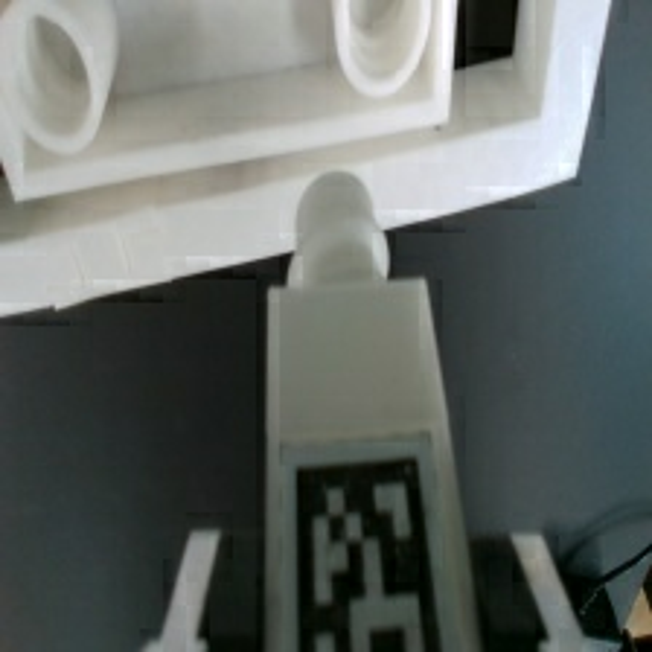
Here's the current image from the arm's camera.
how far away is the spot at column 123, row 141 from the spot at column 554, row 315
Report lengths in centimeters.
Just about 23.0 cm.
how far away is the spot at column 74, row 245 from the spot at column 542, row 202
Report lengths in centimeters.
Just about 21.7 cm.
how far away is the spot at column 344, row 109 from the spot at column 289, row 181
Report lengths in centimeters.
Just about 2.7 cm.
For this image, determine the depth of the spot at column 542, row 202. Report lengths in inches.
Looks like 9.2 in.
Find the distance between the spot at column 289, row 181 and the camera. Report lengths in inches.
Estimated at 7.2 in.
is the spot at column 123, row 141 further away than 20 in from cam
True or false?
False.
